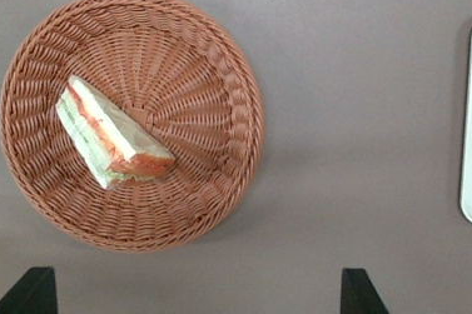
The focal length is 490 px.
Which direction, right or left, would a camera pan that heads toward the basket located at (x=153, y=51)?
Left.
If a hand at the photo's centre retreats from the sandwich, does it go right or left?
Right.
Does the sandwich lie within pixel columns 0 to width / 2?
Yes.
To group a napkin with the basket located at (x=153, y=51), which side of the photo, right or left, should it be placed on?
Left.
